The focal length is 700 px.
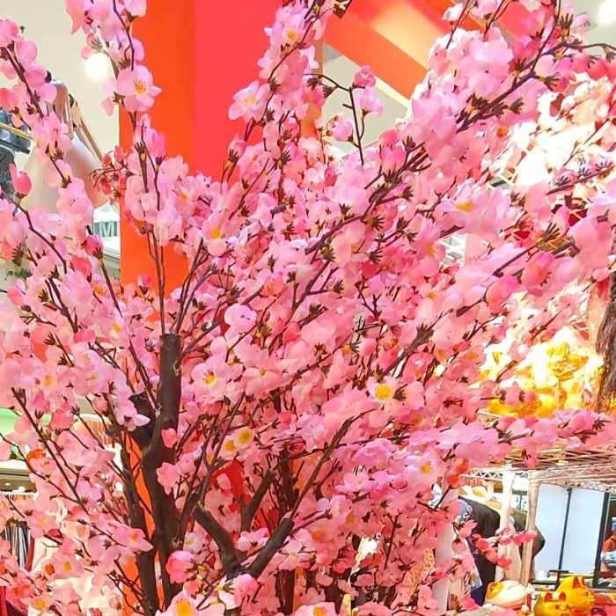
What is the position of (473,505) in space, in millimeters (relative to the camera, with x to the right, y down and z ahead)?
(605, 725, 2555)

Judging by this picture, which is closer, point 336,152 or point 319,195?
point 319,195

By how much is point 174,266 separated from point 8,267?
1.04 metres

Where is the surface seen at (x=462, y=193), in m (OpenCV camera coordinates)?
(0.13, -0.09, 0.57)

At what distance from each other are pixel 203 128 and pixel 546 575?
7.41 ft

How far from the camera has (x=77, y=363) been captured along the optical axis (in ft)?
1.76

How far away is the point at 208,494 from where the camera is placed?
781 millimetres

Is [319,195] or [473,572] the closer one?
[319,195]

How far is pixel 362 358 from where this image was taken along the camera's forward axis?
25.5 inches

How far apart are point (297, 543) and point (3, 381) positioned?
0.88 feet

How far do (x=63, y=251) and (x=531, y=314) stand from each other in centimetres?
55

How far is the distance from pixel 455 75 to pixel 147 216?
0.29 metres

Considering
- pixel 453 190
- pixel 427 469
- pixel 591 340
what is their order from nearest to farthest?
pixel 427 469 < pixel 453 190 < pixel 591 340

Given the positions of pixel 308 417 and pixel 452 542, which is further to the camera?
pixel 452 542

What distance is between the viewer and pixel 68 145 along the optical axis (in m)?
0.59

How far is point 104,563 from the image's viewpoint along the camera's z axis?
60cm

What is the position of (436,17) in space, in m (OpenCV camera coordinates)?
(0.29, -0.66, 1.58)

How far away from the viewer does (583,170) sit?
612mm

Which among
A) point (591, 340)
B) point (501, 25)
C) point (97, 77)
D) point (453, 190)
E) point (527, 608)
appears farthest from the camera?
point (97, 77)

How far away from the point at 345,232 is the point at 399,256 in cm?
10

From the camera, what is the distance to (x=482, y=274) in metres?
0.50

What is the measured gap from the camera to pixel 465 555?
885 millimetres

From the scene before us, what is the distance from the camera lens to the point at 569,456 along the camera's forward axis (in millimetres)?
1042
